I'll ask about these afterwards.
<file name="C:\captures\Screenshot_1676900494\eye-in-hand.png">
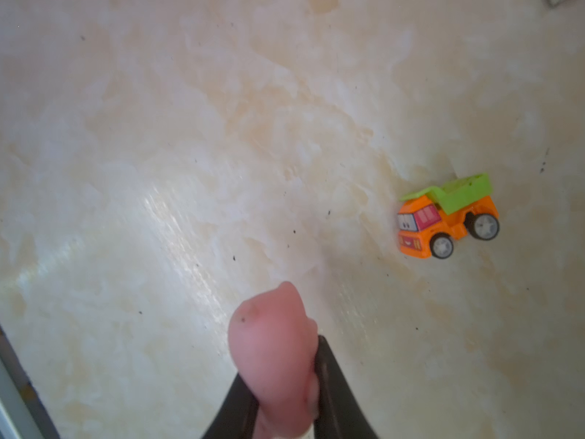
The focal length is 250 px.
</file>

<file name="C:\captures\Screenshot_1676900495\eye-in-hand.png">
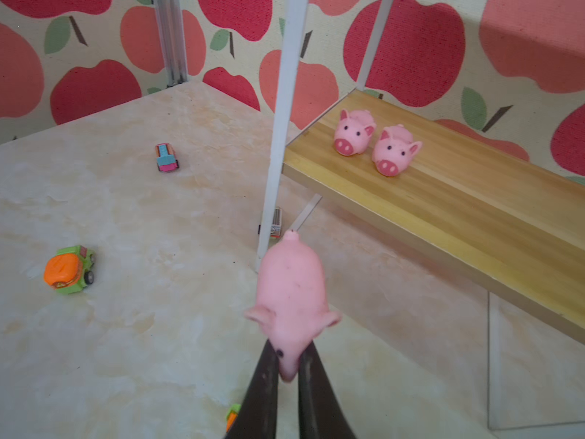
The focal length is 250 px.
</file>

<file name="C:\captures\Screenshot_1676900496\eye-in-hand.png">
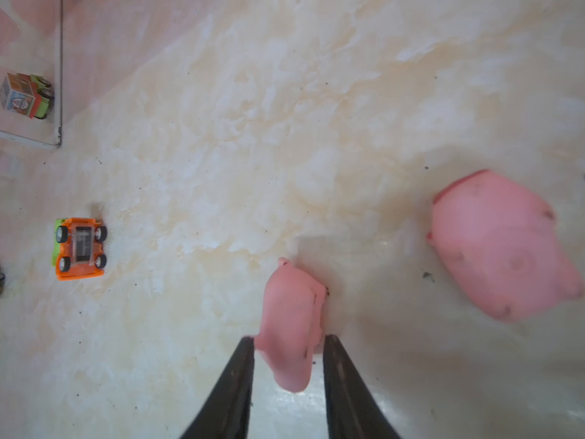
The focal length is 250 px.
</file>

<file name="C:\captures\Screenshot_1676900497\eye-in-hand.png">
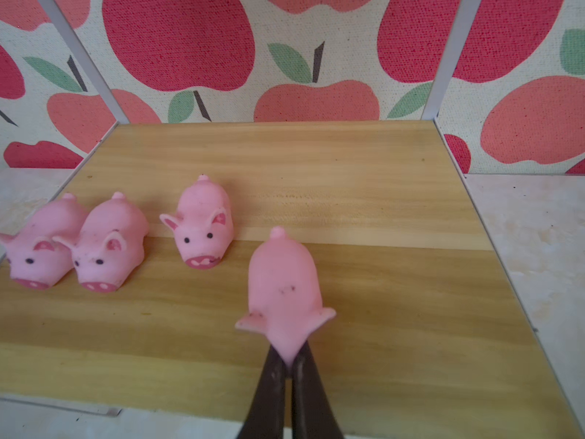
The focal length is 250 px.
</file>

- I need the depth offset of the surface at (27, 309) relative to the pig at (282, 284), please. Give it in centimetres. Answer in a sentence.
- Along the optical axis, the surface at (27, 309) lies beyond the pig at (282, 284) by 4.1 centimeters.
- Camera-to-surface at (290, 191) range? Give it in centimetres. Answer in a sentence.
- In camera coordinates, the surface at (290, 191) has a depth of 16.8 centimeters.
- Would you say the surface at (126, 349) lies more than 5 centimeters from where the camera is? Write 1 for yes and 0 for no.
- 1
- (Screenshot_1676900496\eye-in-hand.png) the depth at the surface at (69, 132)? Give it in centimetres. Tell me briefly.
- The camera depth at the surface at (69, 132) is 25.6 centimeters.
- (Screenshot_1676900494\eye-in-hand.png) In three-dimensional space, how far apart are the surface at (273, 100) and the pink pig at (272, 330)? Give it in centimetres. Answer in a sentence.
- The distance of the surface at (273, 100) from the pink pig at (272, 330) is about 12.4 centimeters.
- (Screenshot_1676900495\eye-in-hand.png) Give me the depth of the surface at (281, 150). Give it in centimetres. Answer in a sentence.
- Relative to the camera, the surface at (281, 150) sits at a depth of 18.5 centimeters.
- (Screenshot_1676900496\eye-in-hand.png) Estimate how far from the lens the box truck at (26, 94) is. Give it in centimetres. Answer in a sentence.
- The camera is separated from the box truck at (26, 94) by 25.0 centimeters.
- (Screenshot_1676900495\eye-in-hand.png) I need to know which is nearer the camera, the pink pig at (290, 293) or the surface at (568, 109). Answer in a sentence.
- Weighing the pink pig at (290, 293) against the surface at (568, 109) for camera distance, the nearer is the pink pig at (290, 293).
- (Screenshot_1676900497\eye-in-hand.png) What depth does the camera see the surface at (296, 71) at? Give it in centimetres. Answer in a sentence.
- Measured from the camera, the surface at (296, 71) is 32.0 centimeters away.
